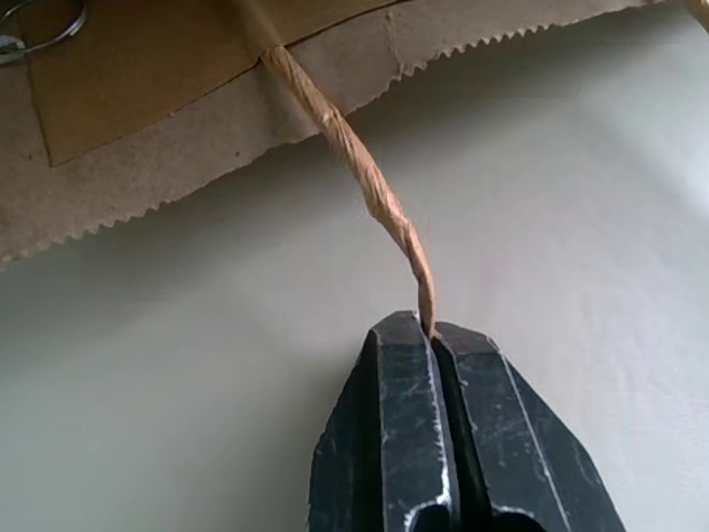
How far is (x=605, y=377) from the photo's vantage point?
10.7 centimetres

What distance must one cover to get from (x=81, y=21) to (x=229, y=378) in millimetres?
73

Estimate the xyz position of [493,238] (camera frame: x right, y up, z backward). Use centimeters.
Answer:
(2.8, 0.6, -12.5)

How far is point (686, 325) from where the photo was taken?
0.11 metres

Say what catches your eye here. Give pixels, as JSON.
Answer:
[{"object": "small metal ring", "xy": [38, 13]}]

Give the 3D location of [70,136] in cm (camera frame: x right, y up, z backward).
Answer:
(-4.9, 2.2, -10.7)

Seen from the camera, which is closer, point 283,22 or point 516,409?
point 516,409

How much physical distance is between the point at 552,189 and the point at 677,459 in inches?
2.32

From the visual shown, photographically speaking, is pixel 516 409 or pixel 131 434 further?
pixel 131 434

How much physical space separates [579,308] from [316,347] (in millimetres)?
50

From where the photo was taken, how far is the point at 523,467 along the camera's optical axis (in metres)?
0.06

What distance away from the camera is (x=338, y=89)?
0.12m

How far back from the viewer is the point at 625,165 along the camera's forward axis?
0.432ft

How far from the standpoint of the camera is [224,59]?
0.362 feet

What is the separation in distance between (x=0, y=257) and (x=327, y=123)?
0.181 feet

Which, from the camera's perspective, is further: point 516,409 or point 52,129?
point 52,129

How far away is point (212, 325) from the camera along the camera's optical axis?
114 mm

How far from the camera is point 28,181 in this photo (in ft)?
0.34
